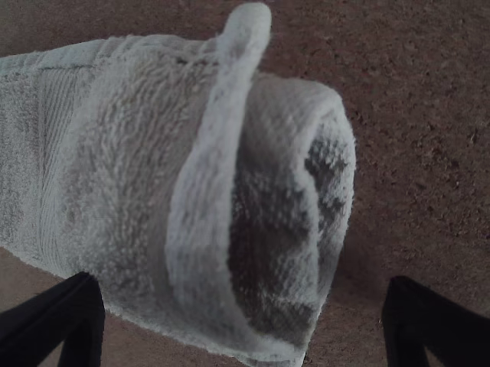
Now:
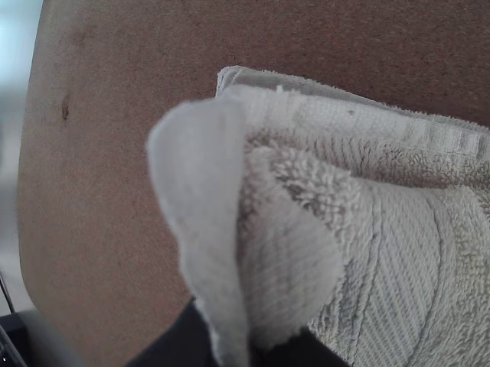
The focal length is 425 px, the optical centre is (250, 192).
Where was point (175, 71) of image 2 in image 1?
out of view
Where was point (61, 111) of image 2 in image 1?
out of view
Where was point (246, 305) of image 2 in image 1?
moved
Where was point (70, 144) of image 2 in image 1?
out of view
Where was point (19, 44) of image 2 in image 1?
out of view
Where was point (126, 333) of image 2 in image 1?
out of view
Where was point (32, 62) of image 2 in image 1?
out of view
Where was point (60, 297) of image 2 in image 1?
out of view
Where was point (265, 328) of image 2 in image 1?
on the gripper
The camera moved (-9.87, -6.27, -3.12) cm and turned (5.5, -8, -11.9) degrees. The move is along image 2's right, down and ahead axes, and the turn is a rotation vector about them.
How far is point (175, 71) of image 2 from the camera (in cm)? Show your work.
Same point in image 1: out of view, so can't triangulate
Depth ≈ 25.4 cm
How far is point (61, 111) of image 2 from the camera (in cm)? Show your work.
Same point in image 1: out of view, so can't triangulate
Depth ≈ 35.4 cm
